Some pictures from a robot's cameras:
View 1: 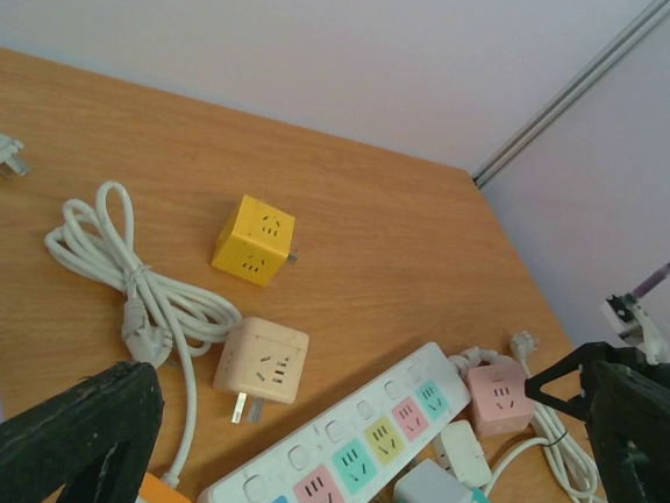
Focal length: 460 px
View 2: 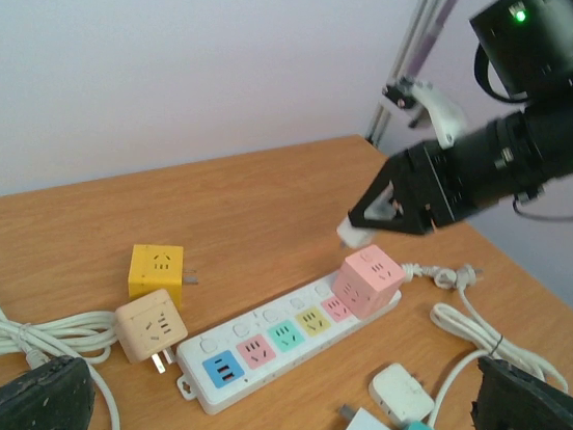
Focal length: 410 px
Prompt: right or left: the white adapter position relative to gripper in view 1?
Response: Right

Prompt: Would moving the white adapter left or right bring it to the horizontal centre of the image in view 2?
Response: Left

